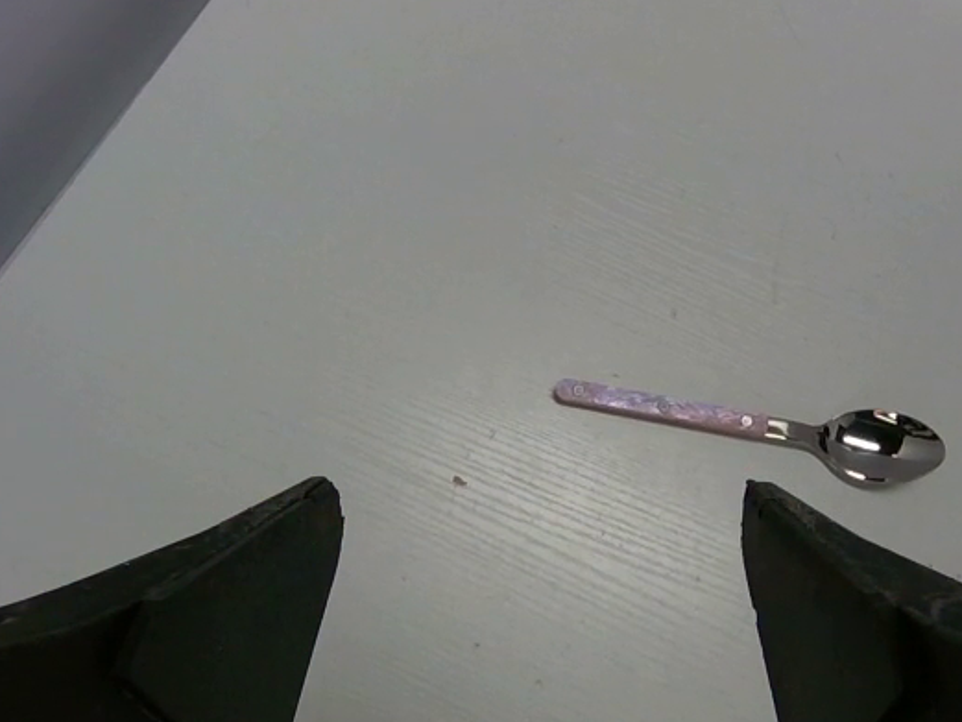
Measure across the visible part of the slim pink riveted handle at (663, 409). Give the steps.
True size ≈ 11.6 cm
Edges: (556, 389), (767, 429)
Size in the image = √((767 - 556)² + (429 - 389)²) = 215 px
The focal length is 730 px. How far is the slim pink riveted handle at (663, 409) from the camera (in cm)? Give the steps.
Distance = focal length × true size / size in the image = 730 × 11.6 / 215 = 39.4 cm
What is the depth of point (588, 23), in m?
0.456
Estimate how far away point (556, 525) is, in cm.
36.4
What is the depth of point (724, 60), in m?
0.464
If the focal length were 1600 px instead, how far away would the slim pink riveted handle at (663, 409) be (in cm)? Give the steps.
Distance = focal length × true size / size in the image = 1600 × 11.6 / 215 = 86.3 cm
